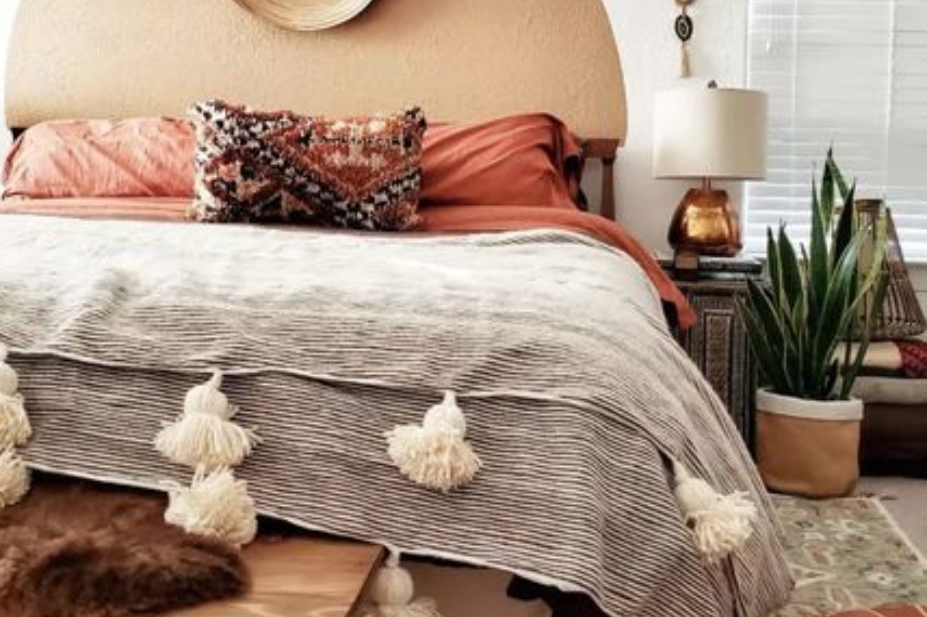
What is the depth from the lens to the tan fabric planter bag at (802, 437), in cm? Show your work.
Edge pixels: (808, 398), (808, 497)
Actual size parallel to the image plane ≈ 25.6 cm
Size in the image = 497 - 398 = 99 px
Focal length ≈ 1060 px
Depth = focal length × actual size / size in the image = 1060 × 25.6 / 99 = 274.1 cm
